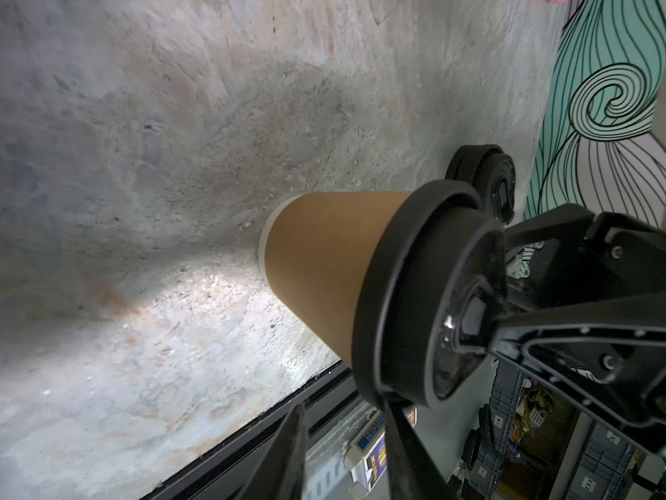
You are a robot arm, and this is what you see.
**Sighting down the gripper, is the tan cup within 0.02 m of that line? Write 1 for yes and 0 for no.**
0

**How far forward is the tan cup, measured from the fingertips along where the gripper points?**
0.048 m

